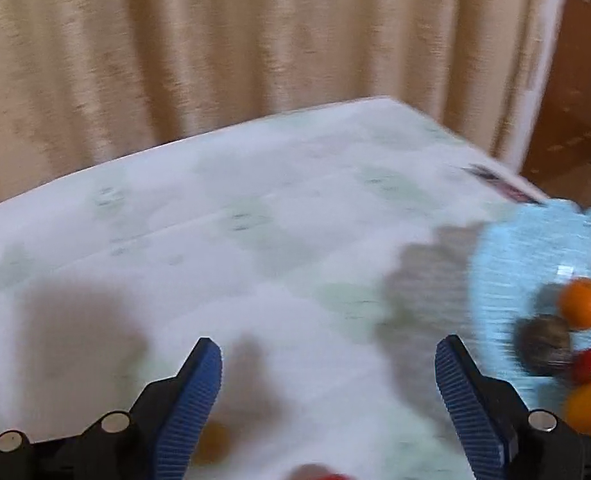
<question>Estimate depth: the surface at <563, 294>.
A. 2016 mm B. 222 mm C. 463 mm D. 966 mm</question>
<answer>B.</answer>
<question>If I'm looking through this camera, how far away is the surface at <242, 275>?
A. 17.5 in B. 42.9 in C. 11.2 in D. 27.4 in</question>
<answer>C.</answer>
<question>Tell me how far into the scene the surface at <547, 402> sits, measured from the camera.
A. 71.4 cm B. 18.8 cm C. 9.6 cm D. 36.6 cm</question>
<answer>B.</answer>
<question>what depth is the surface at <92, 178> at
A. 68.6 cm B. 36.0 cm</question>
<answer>B.</answer>
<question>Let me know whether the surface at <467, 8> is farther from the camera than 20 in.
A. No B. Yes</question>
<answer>B.</answer>
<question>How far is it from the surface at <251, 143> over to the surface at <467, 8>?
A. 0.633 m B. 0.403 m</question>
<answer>A.</answer>
